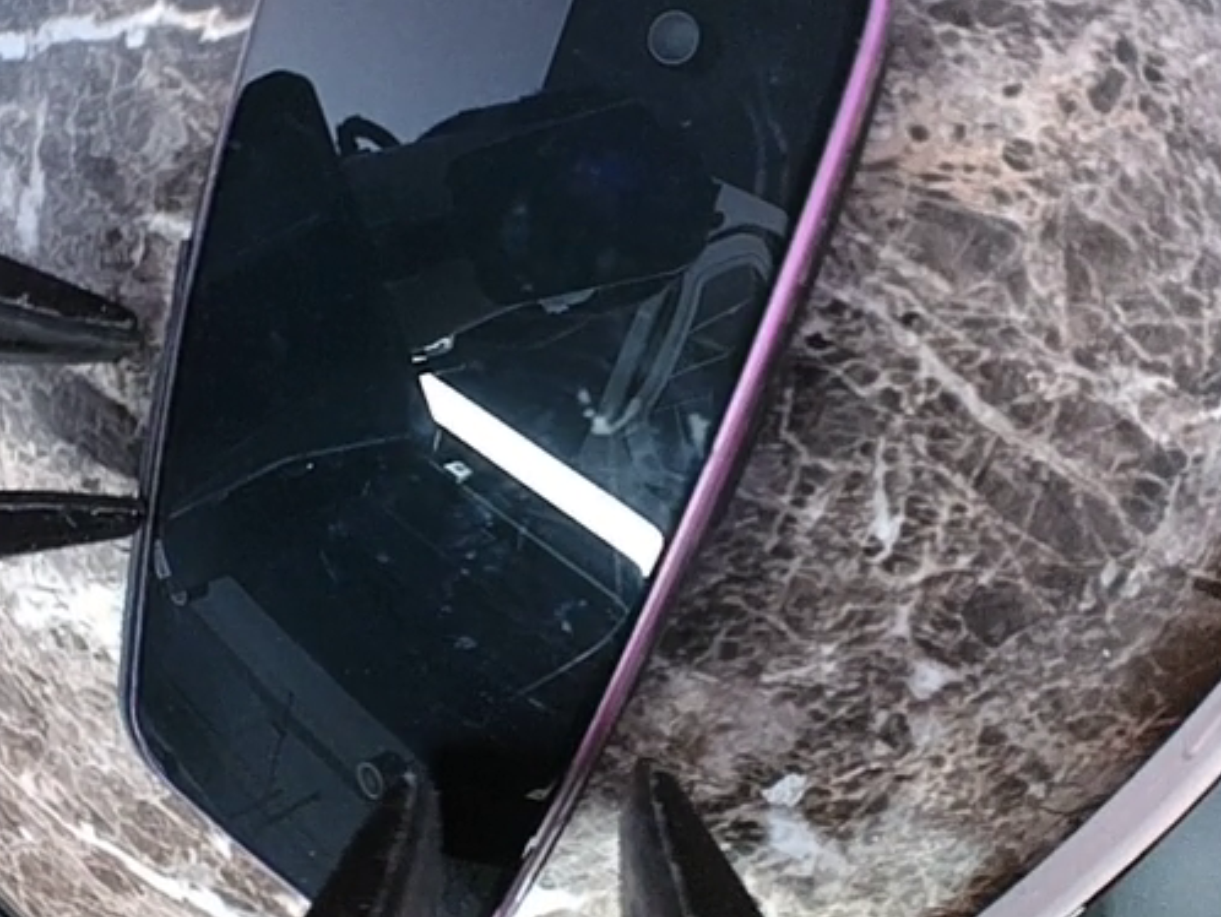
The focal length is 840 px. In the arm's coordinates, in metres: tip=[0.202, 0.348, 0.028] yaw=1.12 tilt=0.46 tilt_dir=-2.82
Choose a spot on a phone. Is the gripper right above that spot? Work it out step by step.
Phone: pixel (560, 77)
Spot straight below the gripper: (532, 811)
Offset right in the picture: about 0.006 m
Offset up in the picture: about 0.083 m
Picture right, in the arm's axes = (cos(yaw), sin(yaw)) = (cos(1.12), sin(1.12)) = (0.436, 0.900)
Picture up, in the arm's axes = (-sin(yaw), cos(yaw)) = (-0.900, 0.436)
Move = offset right * picture right + offset up * picture up = 0.006 * (0.436, 0.900) + 0.083 * (-0.900, 0.436) = (-0.072, 0.042) m
Goal = tip + move = (0.202, 0.348) + (-0.072, 0.042) = (0.130, 0.390) m
Length of the move = sqrt((-0.072)^2 + 0.042^2) = 0.083 m
Lined up (within 0.02 m)? 0.083 >= 0.02, so no
